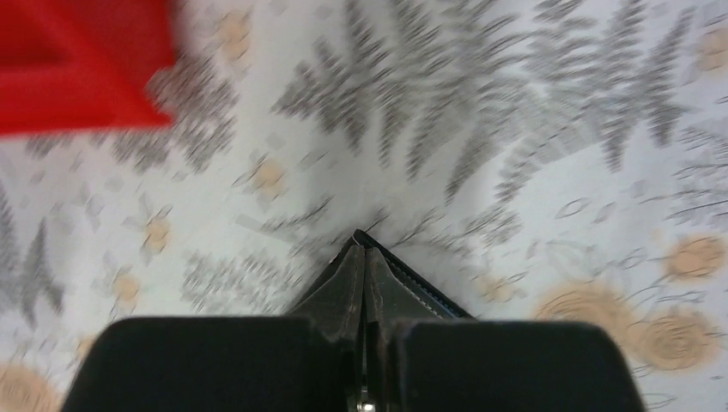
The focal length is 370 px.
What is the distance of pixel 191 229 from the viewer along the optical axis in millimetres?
170

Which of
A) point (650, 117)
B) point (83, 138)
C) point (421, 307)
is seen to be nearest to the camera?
point (421, 307)

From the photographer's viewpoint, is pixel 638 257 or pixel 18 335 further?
pixel 18 335

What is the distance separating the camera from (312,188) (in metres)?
0.16

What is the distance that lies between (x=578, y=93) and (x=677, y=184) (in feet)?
0.18

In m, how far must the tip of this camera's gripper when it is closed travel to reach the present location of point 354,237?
0.02

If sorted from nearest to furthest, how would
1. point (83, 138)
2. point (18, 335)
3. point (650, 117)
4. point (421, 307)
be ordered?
point (421, 307)
point (650, 117)
point (83, 138)
point (18, 335)

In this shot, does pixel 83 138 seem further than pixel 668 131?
Yes

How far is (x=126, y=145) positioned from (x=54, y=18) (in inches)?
3.15

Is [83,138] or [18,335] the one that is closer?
[83,138]

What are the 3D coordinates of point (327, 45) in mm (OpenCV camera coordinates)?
(-16, -65, 146)

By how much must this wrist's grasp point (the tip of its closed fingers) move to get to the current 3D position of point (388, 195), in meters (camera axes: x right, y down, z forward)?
(0.010, -0.025, 0.009)

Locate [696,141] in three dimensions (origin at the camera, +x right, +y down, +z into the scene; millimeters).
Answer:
(127, -27, 142)

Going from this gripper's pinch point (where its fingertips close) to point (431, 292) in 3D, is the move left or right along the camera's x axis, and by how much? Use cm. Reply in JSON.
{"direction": "right", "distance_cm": 2.9}

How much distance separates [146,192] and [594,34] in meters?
0.20

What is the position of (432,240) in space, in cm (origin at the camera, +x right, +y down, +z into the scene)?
(2.8, 1.3, 16.1)

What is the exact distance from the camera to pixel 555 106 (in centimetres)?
14.4

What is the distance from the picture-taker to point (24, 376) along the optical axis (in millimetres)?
199

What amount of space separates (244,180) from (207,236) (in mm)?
33

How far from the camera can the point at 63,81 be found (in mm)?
113

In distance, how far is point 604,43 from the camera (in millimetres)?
137

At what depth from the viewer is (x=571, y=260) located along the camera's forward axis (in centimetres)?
15.7

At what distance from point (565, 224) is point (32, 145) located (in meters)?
0.24

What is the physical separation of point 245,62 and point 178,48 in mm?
29

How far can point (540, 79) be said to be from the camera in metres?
0.14

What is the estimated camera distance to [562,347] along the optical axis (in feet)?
0.10

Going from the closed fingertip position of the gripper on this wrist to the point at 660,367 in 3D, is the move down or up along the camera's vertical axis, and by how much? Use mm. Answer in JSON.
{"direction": "down", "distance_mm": 52}
